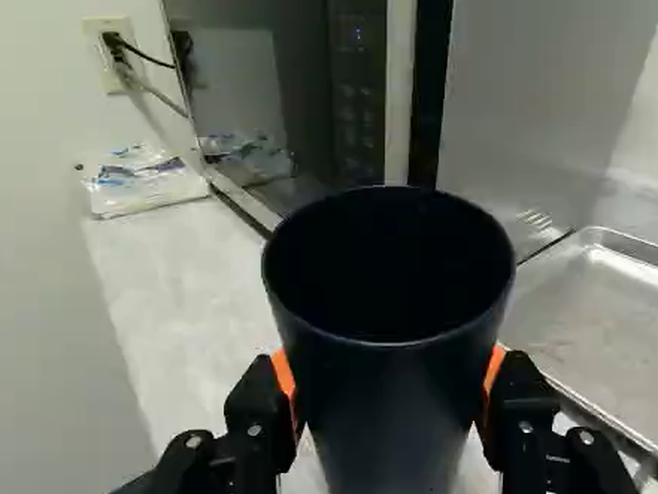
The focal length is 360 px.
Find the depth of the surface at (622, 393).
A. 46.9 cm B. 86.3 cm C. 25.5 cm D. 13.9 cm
C.

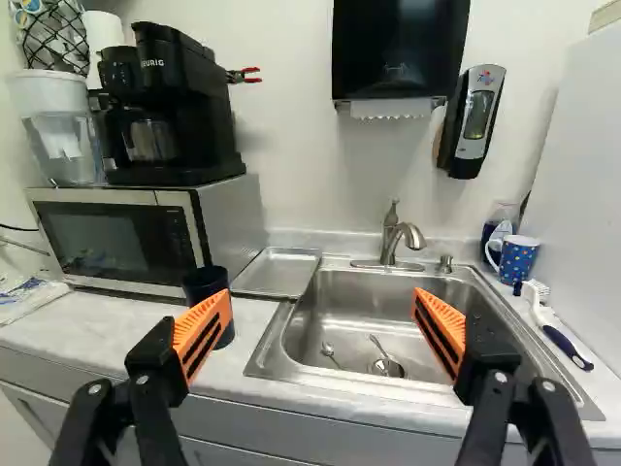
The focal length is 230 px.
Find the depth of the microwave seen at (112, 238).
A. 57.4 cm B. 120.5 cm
A.

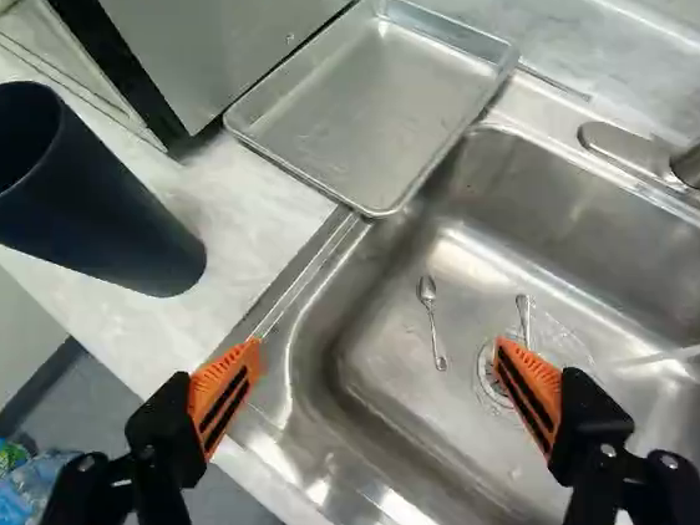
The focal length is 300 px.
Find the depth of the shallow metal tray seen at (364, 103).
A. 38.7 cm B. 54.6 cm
A.

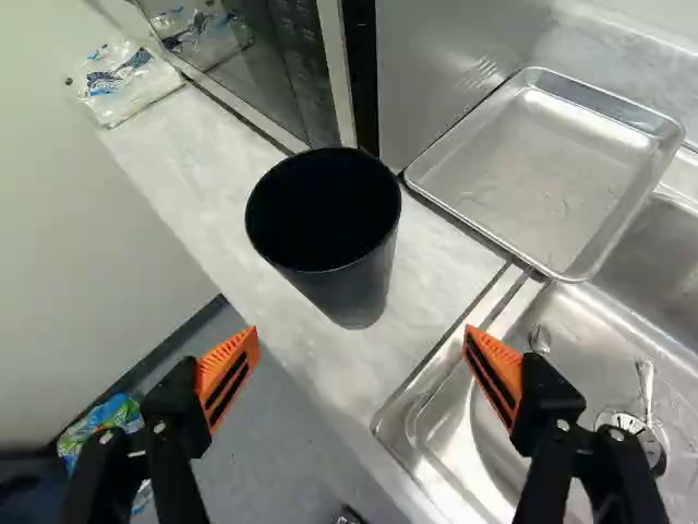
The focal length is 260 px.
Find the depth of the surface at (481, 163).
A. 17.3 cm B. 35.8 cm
B.

